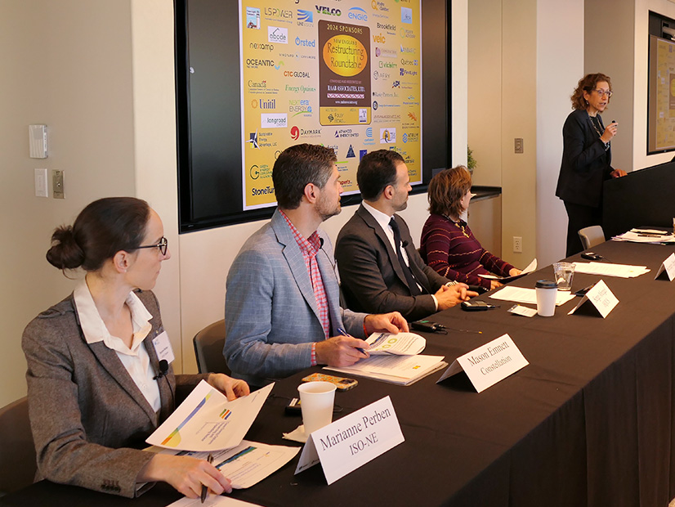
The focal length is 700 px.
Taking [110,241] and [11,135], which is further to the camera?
[11,135]

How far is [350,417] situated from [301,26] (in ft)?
8.86

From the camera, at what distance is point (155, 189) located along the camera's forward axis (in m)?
2.85

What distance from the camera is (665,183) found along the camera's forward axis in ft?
16.2

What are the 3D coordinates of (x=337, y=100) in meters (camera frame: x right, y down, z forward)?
(0.00, -0.85, 3.90)

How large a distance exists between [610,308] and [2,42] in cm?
274

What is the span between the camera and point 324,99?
12.5ft

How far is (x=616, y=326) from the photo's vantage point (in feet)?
7.61

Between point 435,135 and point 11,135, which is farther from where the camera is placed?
point 435,135

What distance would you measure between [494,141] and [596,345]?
15.4ft

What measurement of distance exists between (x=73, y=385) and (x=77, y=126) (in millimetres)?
1684

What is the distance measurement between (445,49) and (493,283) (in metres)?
2.11

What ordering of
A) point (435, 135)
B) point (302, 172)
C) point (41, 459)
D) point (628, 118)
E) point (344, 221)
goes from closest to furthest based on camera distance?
point (41, 459), point (302, 172), point (344, 221), point (435, 135), point (628, 118)

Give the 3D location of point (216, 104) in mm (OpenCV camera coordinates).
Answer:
(-537, -664, 3133)

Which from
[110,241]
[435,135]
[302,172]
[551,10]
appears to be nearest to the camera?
[110,241]

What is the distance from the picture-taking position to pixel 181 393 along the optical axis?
73.6 inches

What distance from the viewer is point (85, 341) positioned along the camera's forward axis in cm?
157

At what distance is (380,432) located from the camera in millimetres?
1413

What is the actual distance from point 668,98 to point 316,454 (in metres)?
10.5

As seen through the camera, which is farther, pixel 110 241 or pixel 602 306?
pixel 602 306

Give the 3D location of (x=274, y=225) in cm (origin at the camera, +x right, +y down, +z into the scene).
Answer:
(-20, -9, 230)

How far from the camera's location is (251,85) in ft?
10.9

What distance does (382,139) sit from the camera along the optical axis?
4301mm
